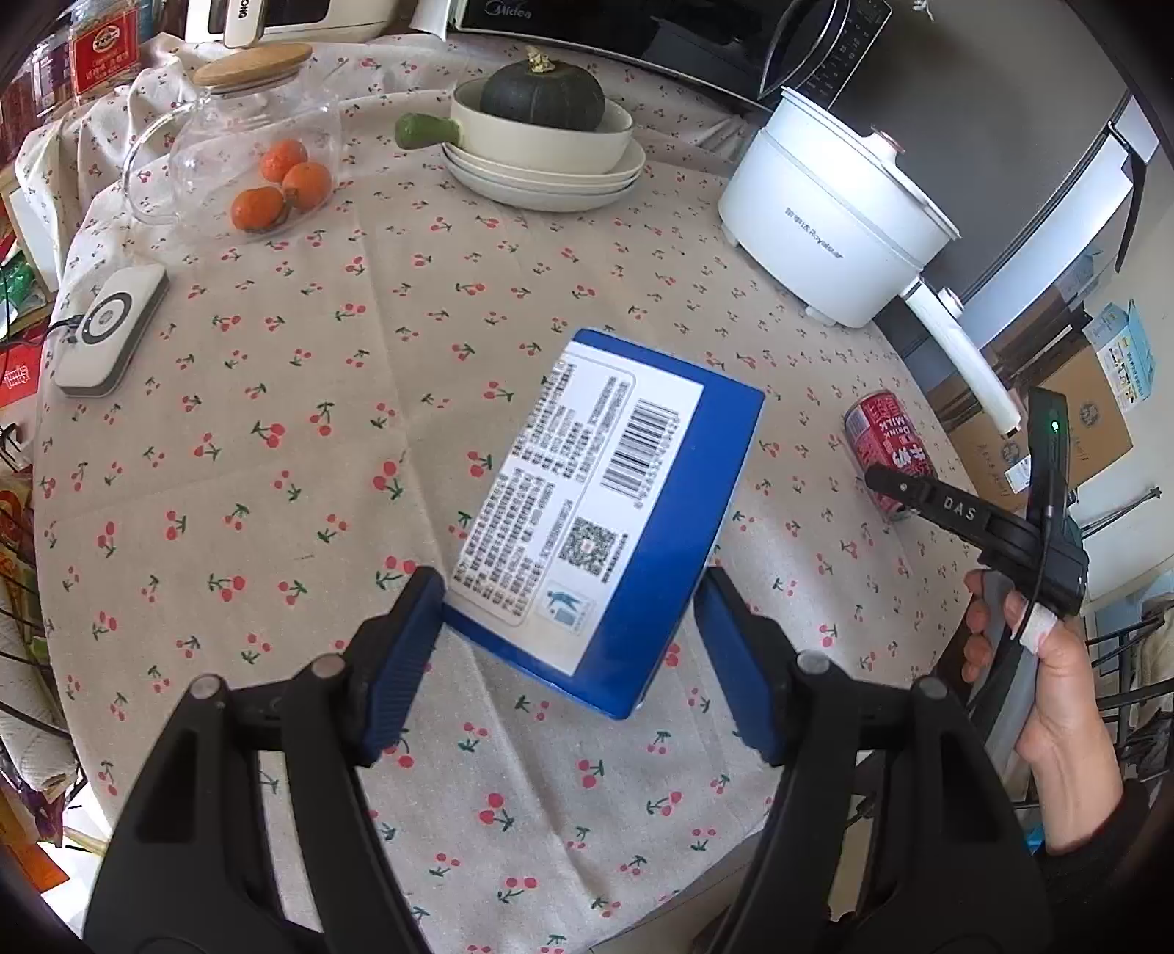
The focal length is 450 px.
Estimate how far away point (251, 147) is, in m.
0.238
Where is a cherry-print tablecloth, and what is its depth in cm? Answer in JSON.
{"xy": [257, 478], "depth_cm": 16.9}
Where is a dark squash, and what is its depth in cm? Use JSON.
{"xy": [544, 96], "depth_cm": 25.1}
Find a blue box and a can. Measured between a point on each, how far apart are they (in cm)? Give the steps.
Blue box: at (624, 500), depth ≈ 10.2 cm
Can: at (885, 434), depth ≈ 26.8 cm
Difference across the image ≈ 21.9 cm
Depth difference = 26.8 - 10.2 = 16.6 cm
Total distance = √(difference across the image² + depth difference²) = √(21.9² + 16.6²) = 27.5 cm
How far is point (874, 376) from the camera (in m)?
0.379
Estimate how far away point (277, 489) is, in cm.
17.1
